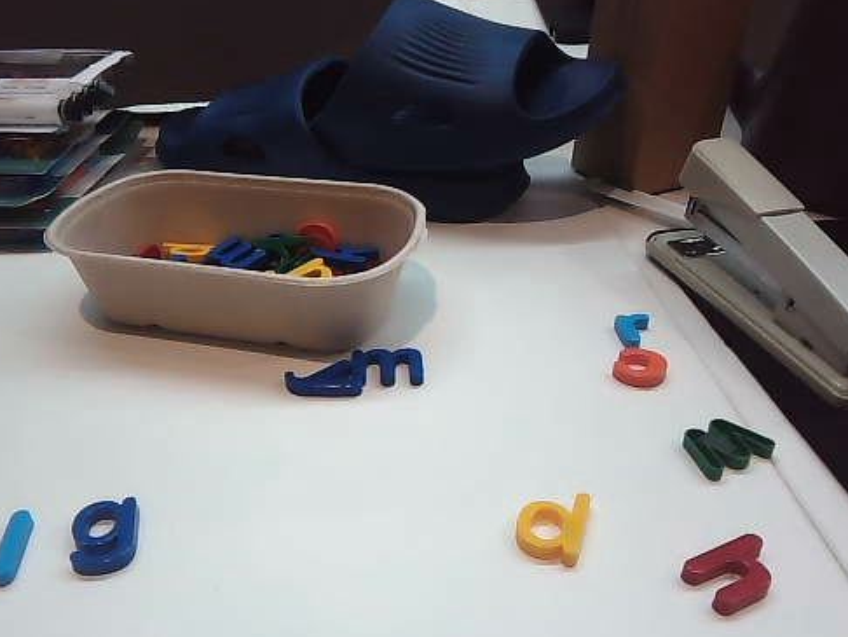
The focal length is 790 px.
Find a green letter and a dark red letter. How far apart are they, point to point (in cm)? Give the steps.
Green letter: pixel (728, 447), depth: about 31.1 cm
Dark red letter: pixel (728, 564), depth: about 26.5 cm
Difference in the image plane: about 4.1 cm
Depth difference = 31.1 - 26.5 = 4.6 cm
Distance = sqrt(difference in the image plane^2 + depth difference^2) = sqrt(4.1^2 + 4.6^2) = 6.2 cm
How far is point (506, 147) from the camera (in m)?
0.466
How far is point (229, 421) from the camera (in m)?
0.347
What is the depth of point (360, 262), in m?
0.424
